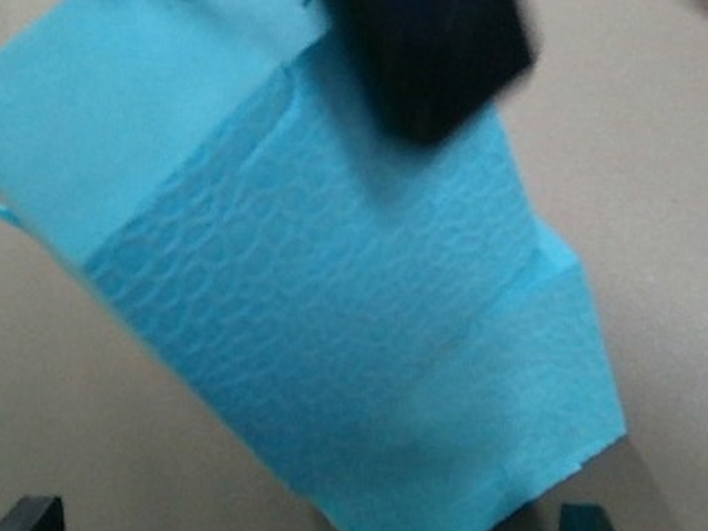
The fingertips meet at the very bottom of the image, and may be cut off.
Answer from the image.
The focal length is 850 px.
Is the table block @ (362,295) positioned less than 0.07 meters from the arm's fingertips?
yes
